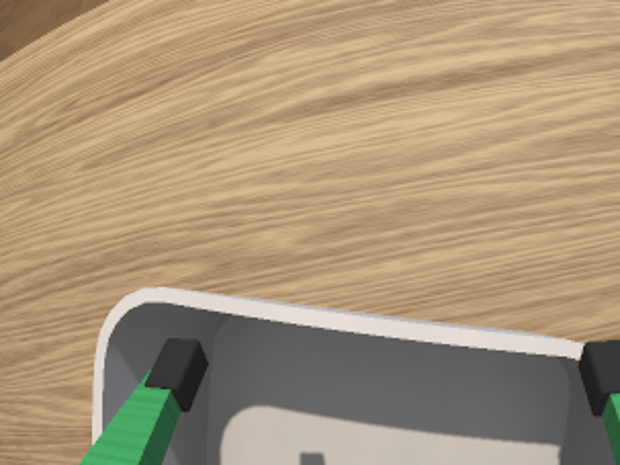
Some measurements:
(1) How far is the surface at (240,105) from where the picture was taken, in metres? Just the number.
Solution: 0.259
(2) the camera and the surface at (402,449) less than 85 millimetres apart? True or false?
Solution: false
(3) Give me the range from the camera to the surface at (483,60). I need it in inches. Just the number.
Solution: 8.8
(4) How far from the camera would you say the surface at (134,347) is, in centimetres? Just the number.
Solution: 17.4
